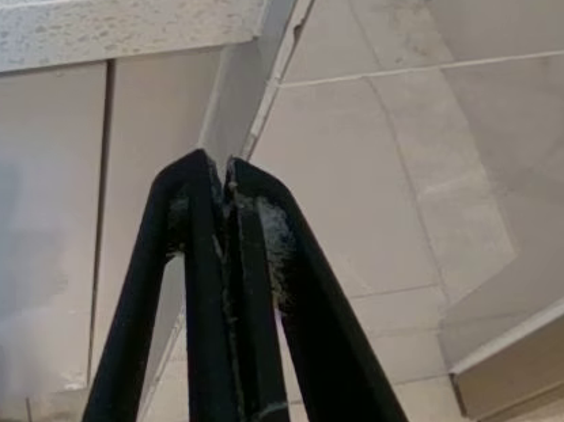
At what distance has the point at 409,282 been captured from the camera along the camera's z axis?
63.8 centimetres

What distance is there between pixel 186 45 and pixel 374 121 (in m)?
0.105

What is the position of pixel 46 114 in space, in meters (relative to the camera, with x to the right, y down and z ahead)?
(-0.103, -0.042, 0.376)

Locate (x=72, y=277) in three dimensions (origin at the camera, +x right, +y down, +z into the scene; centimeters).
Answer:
(-14.5, 4.6, 59.5)

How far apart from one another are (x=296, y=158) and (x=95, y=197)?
5.13 inches

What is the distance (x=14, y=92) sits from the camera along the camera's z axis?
1.150 feet

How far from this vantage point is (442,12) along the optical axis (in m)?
0.320

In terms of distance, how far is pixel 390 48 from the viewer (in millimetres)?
335

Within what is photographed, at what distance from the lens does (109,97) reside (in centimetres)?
37.2

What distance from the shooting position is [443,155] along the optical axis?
1.447 feet

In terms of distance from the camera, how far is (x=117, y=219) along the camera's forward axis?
0.510 m

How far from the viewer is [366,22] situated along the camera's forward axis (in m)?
0.311

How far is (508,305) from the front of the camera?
2.465 feet

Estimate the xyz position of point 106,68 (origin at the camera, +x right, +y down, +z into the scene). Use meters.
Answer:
(-0.071, -0.057, 0.350)
